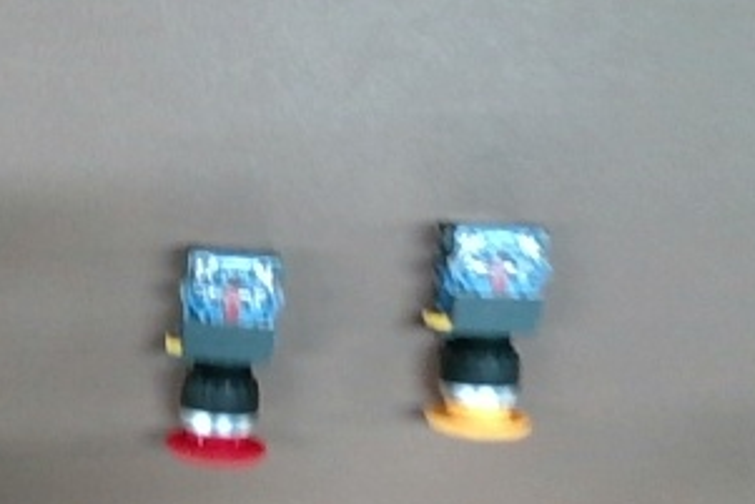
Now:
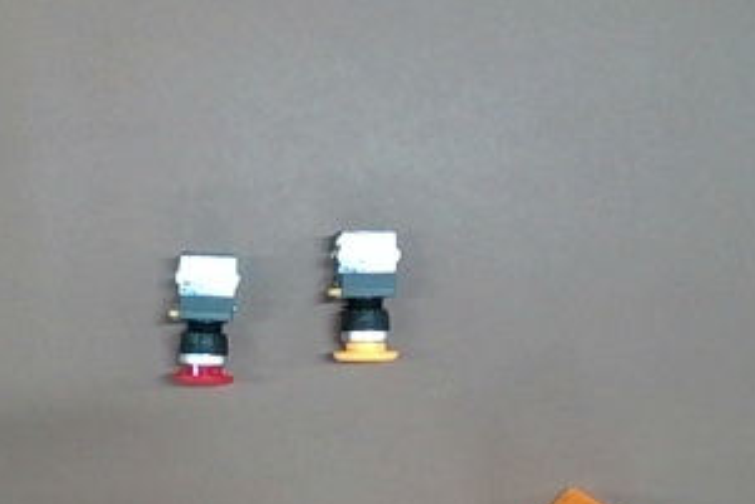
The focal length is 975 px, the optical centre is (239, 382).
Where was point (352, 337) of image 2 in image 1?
[459, 394]
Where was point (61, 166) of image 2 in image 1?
out of view
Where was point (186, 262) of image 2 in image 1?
[198, 266]
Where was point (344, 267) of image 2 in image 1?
[458, 284]
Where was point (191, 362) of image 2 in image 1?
[200, 426]
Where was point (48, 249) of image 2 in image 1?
out of view
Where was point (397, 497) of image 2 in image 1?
out of view
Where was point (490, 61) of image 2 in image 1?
out of view
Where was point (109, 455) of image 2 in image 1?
out of view
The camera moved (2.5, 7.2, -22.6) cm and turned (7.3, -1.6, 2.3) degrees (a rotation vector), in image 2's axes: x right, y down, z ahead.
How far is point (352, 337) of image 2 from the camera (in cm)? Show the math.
Match in image 1: (459, 394)
Lens distortion: small
With the camera's turn undone = (459, 394) rotated by (-7.3, 1.6, -2.3) degrees = (493, 510)
Shift in y = 510 - 337 = 173 px
Pixels from centre = 510 - 382 = 128 px
Depth = (focal length · move down - pixels from centre · move ahead) / shift = (975 · 7.2 - 128 · (-22.6)) / 173 = (7020 - (-2892.8)) / 173 = 9912.8 / 173 = 57.3 cm
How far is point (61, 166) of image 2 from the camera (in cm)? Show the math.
Match in image 1: out of view, so can't triangulate
Estimated depth ≈ 57.9 cm
